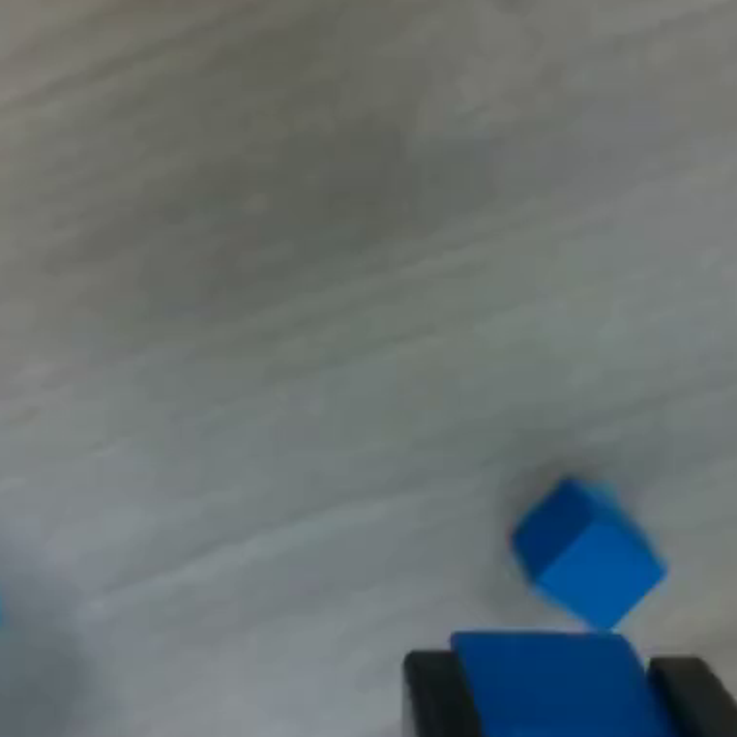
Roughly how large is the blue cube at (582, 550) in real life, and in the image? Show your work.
Real span ≈ 3.5 cm
Edge pixels: (537, 505), (635, 603)
Apparent span = √((635 − 537)² + (603 − 505)²) = 139 px
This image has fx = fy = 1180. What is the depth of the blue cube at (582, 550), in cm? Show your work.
Distance = focal length × real span ÷ apparent span = 1180 × 3.5 ÷ 139 = 29.7 cm
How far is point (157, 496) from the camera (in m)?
0.312
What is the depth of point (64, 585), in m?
0.320
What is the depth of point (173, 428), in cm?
30.5
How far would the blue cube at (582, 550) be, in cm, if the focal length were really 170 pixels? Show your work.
Distance = focal length × real span ÷ apparent span = 170 × 3.5 ÷ 139 = 4.3 cm
